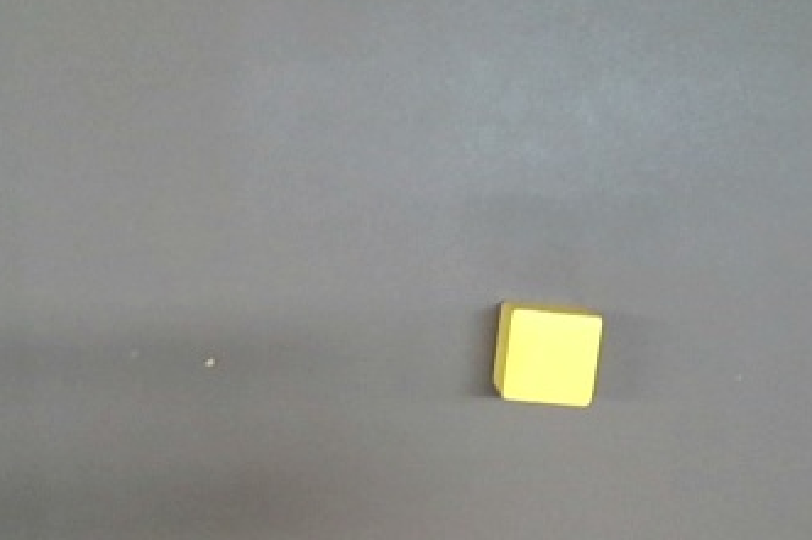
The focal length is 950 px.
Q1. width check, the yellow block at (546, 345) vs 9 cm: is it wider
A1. no

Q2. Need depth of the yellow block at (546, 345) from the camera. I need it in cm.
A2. 51.5 cm

